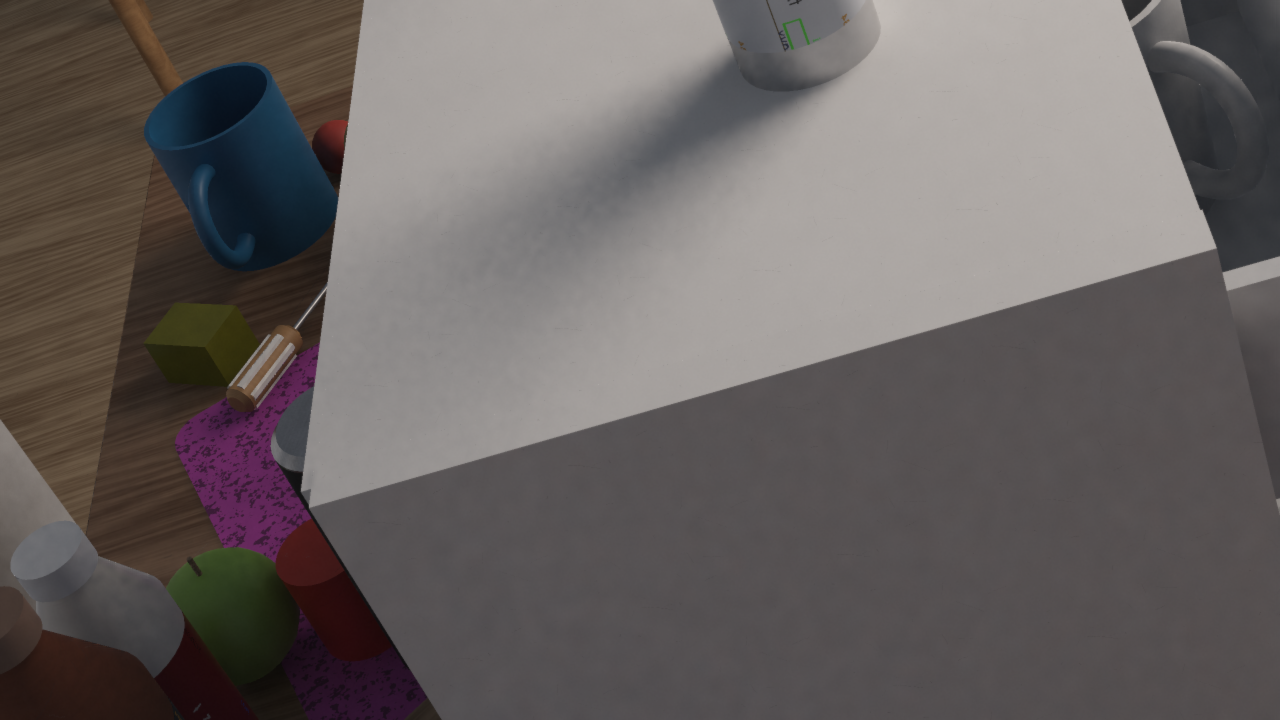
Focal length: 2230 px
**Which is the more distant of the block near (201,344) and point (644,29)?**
The block near (201,344).

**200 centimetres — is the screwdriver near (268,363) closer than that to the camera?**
Yes.

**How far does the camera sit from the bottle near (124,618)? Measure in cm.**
Approx. 85.6 centimetres.

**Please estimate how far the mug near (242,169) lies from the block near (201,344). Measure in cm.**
Approx. 10.5 centimetres.

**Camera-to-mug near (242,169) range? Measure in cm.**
Approx. 118.2 centimetres.

